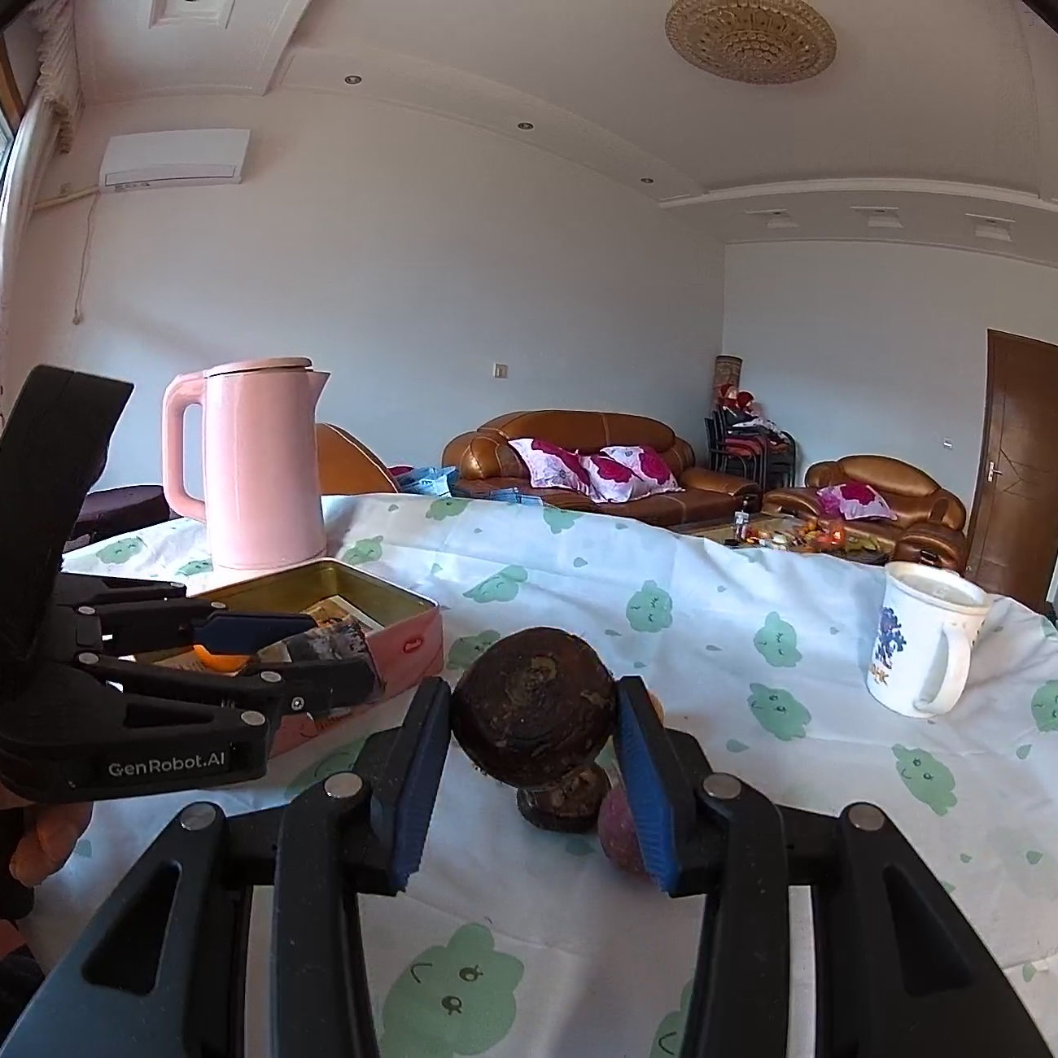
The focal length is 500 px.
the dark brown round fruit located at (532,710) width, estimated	0.038 meters
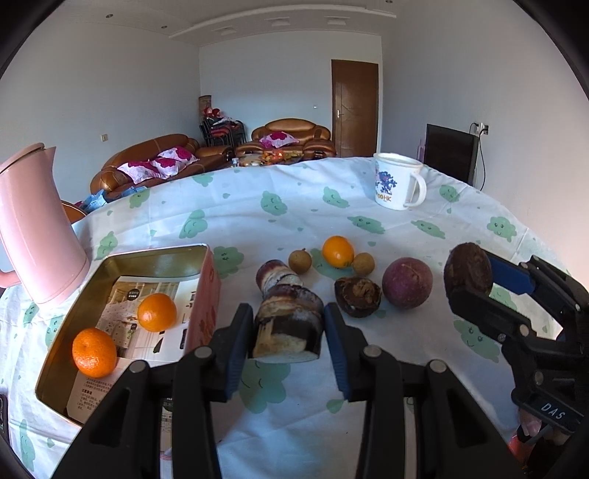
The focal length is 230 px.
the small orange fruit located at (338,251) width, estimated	0.038 meters
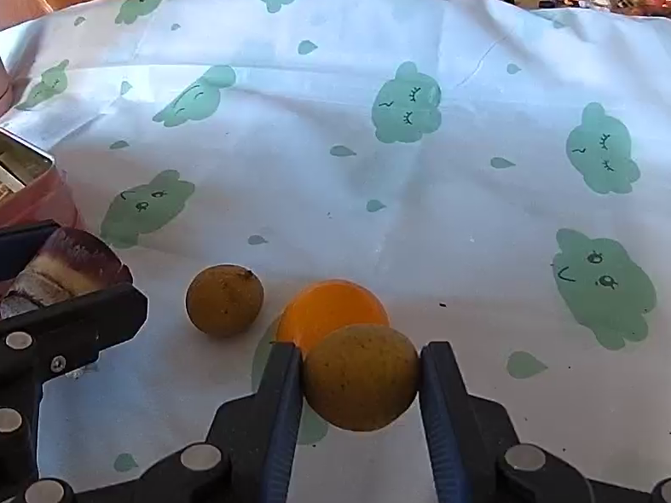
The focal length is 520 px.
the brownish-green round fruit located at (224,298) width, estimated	0.028 meters
